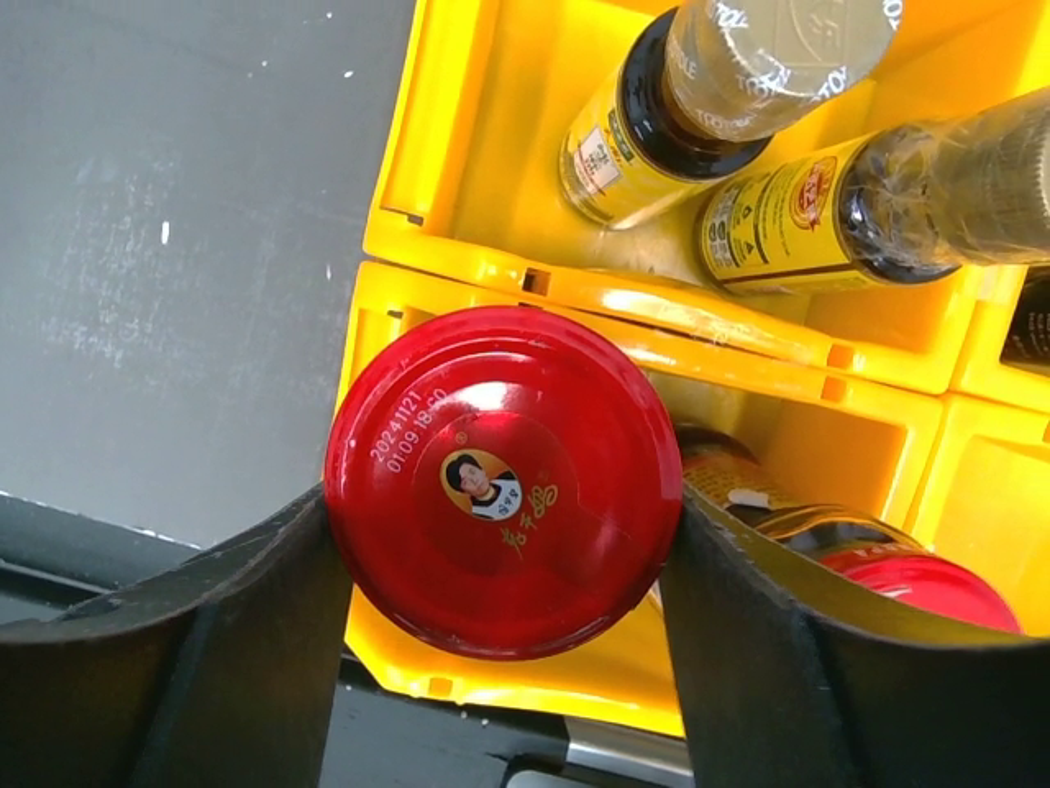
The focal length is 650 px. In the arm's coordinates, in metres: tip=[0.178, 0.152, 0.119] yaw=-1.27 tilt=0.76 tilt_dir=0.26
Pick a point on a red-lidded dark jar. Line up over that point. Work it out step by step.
Red-lidded dark jar: at (504, 463)
Spot straight below the gripper: (508, 486)
Offset right in the image ≈ -0.001 m
Offset up in the image ≈ 0.013 m
Image right, in the arm's axes = (cos(yaw), sin(yaw)) = (cos(-1.27), sin(-1.27)) = (0.296, -0.955)
Image up, in the arm's axes = (-sin(yaw), cos(yaw)) = (0.955, 0.296)
Move = offset right × image right + offset up × image up = -0.001 × (0.296, -0.955) + 0.013 × (0.955, 0.296) = (0.012, 0.005) m
New position = tip + move = (0.178, 0.152) + (0.012, 0.005) = (0.190, 0.157) m
Distance to move = √(0.012² + 0.005²) = 0.013 m
Lined up to begin with (within 0.02 m)? 0.013 < 0.02, so yes
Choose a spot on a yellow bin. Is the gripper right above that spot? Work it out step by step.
Yellow bin: at (847, 442)
Spot straight below the gripper: (508, 486)
Offset right in the image ≈ 0.111 m
Offset up in the image ≈ 0.001 m
Image right, in the arm's axes = (cos(yaw), sin(yaw)) = (cos(-1.27), sin(-1.27)) = (0.296, -0.955)
Image up, in the arm's axes = (-sin(yaw), cos(yaw)) = (0.955, 0.296)
Move = offset right × image right + offset up × image up = 0.111 × (0.296, -0.955) + 0.001 × (0.955, 0.296) = (0.034, -0.106) m
New position = tip + move = (0.178, 0.152) + (0.034, -0.106) = (0.212, 0.046) m
Distance to move = √(0.034² + (-0.106)²) = 0.111 m
Lined up (within 0.02 m)? 0.111 ≥ 0.02, so no
